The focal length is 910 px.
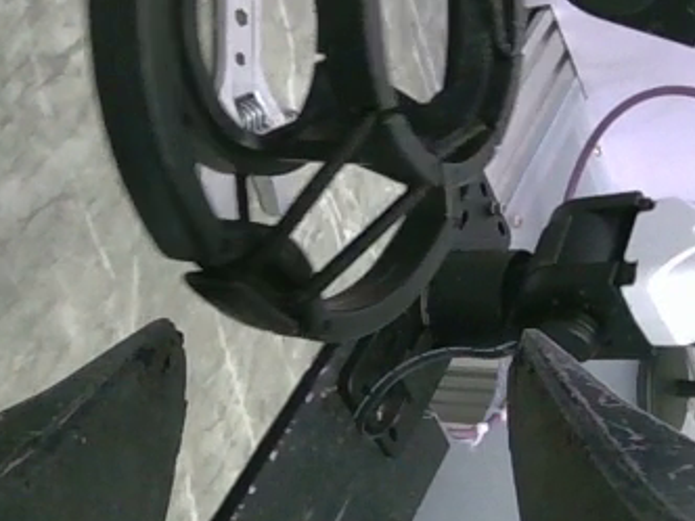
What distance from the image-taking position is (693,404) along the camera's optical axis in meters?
0.91

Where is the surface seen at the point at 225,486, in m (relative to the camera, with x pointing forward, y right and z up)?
(0.433, -0.057, -0.107)

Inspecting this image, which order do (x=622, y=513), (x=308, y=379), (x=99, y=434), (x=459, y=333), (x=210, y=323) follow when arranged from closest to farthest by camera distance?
(x=622, y=513), (x=99, y=434), (x=210, y=323), (x=308, y=379), (x=459, y=333)

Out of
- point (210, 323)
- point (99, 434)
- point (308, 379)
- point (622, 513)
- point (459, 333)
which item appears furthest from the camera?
point (459, 333)

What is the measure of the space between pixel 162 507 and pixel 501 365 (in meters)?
0.45

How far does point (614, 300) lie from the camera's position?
454 mm

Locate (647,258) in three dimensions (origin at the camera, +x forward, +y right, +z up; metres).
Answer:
(0.444, 0.150, 0.001)

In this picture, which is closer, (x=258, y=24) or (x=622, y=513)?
(x=622, y=513)

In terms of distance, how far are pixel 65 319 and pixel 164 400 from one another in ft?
0.82

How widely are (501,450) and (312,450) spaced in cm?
19.5

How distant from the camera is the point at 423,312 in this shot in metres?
0.54

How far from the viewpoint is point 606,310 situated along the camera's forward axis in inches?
18.12

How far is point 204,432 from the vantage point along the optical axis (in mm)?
424

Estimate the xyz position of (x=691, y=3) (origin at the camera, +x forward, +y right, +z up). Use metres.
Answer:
(0.301, 0.118, 0.088)

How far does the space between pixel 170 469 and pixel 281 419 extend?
0.33 metres

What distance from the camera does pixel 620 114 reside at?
762mm

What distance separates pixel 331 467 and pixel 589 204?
202mm

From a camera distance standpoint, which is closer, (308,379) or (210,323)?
(210,323)

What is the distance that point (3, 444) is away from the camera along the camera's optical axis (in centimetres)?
9.3

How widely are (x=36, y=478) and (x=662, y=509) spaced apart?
0.186 feet

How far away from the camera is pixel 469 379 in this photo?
564 millimetres

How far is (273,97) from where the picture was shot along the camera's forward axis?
1.483 ft

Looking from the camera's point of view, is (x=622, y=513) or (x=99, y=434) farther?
(x=99, y=434)
